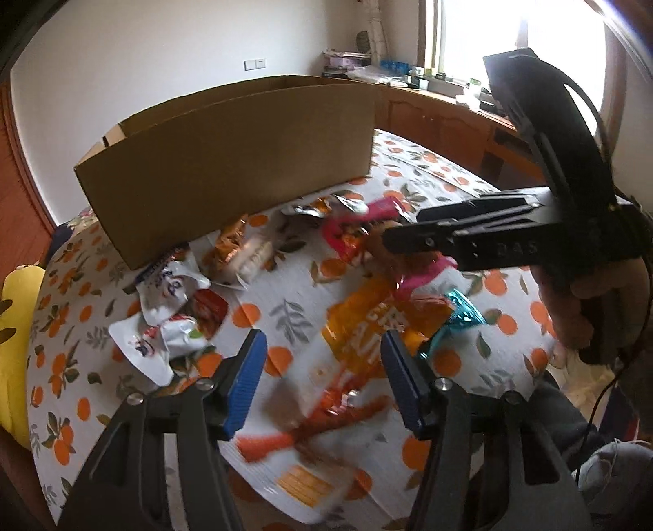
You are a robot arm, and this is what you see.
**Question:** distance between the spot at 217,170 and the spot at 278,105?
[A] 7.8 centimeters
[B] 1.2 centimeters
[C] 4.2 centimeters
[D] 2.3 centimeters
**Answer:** [A] 7.8 centimeters

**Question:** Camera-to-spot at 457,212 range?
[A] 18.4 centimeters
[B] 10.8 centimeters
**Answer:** [A] 18.4 centimeters

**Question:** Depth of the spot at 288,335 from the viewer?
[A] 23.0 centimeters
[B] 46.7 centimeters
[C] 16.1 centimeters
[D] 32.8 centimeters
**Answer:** [C] 16.1 centimeters

